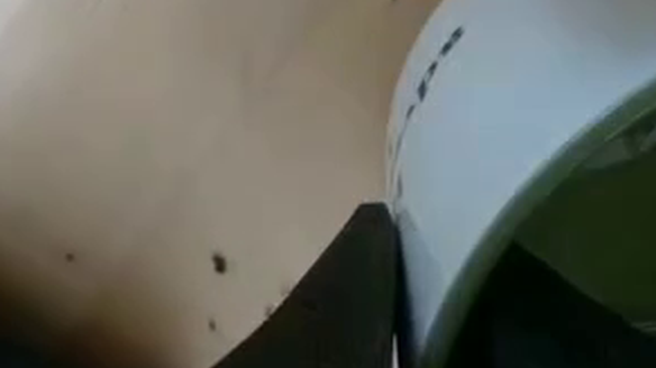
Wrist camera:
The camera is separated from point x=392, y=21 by 15.1 cm.
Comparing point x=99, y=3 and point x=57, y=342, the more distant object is point x=57, y=342.
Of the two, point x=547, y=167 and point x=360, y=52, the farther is point x=360, y=52.
